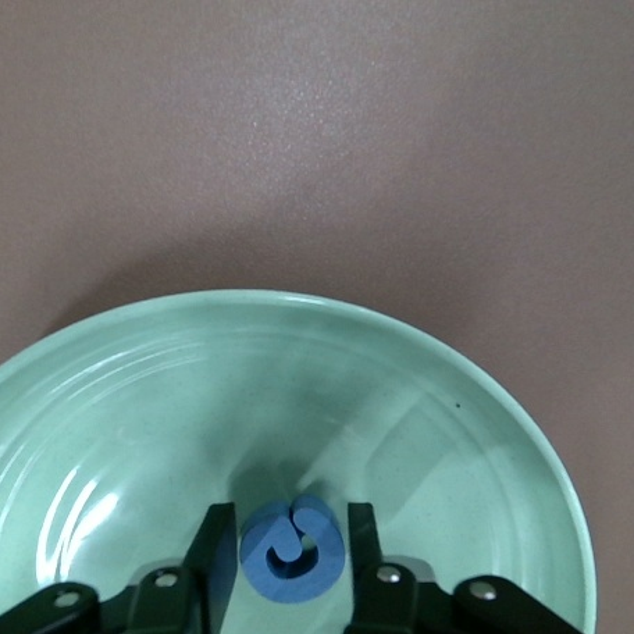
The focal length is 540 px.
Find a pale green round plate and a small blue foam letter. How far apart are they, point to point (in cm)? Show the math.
Pale green round plate: at (86, 417), depth ≈ 15.3 cm
Small blue foam letter: at (291, 548), depth ≈ 16.4 cm
Difference across the image ≈ 7.1 cm
Depth difference = 16.4 - 15.3 = 1.1 cm
Straight-line distance = sqrt(difference across the image^2 + depth difference^2) = sqrt(7.1^2 + 1.1^2) = 7.2 cm
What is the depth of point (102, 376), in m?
0.147
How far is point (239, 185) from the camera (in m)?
0.149
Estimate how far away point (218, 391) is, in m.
0.156
